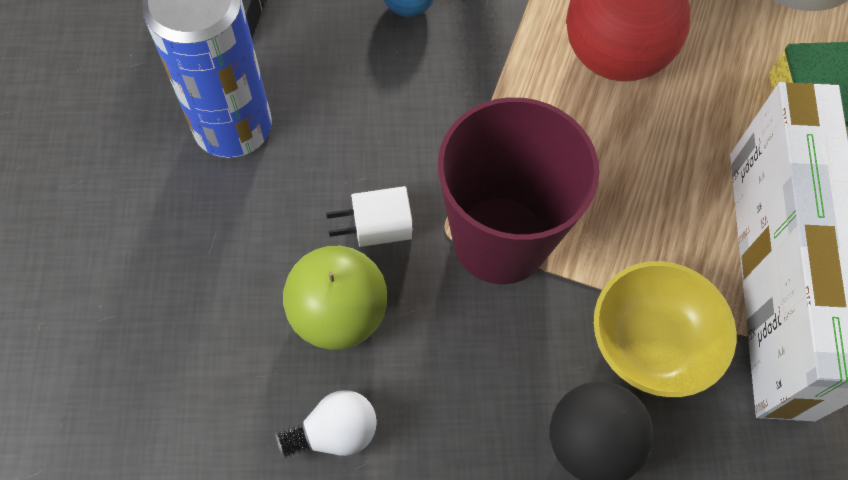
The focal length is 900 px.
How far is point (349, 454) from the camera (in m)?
0.50
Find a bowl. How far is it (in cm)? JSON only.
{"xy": [665, 329], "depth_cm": 54.9}
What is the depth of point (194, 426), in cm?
52.5
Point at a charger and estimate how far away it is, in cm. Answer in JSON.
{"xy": [378, 217], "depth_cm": 55.3}
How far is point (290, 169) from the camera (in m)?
0.59
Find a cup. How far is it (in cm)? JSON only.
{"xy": [514, 185], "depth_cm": 56.9}
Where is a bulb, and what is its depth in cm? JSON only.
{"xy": [332, 427], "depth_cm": 49.2}
